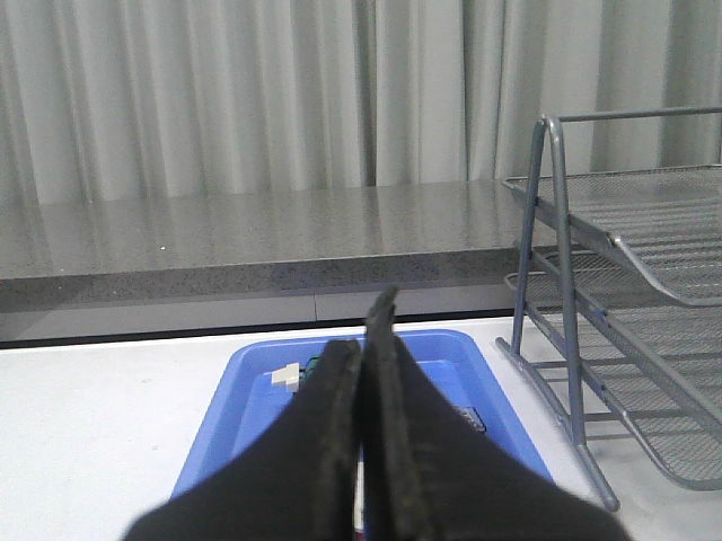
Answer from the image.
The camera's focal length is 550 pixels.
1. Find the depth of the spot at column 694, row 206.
~0.605 meters.
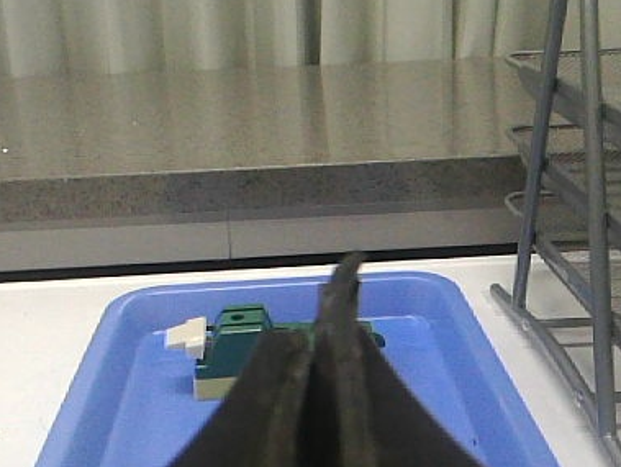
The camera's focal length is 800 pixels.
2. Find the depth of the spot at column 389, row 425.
~0.087 meters.
